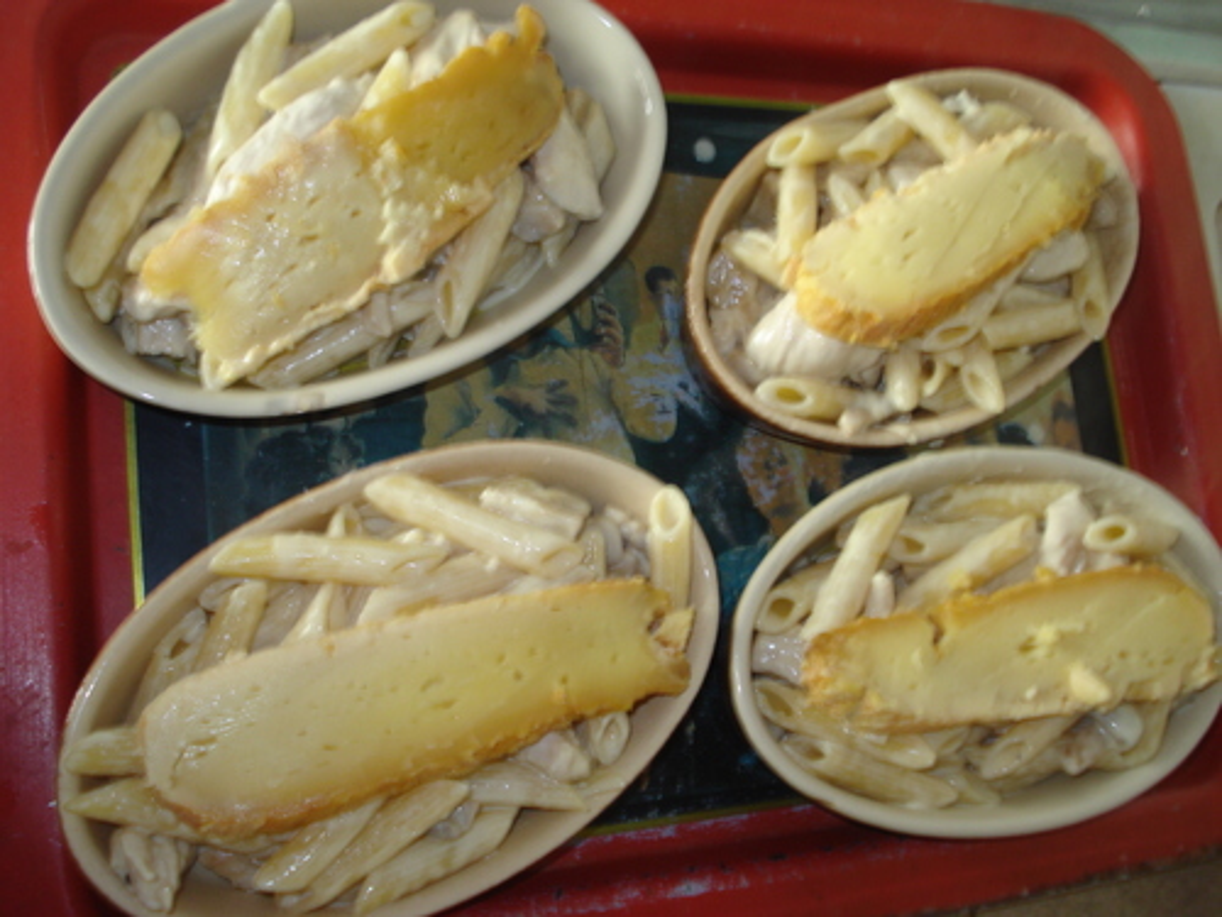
Is it the white ceramic bowl at column 873, row 103 or the cooked penne tube at column 326, row 558 that's farther from the camera?
The white ceramic bowl
I'd like the distance from the camera to the pale yellow cheese at column 402, row 703.
Roughly 35.4 centimetres
How far away does the spot at column 164, row 331 sit from the point where this was shot?
Roughly 39.0 centimetres
I need to know which is nearer the camera, the spot at column 800, row 11 or the spot at column 1125, row 585.
The spot at column 1125, row 585
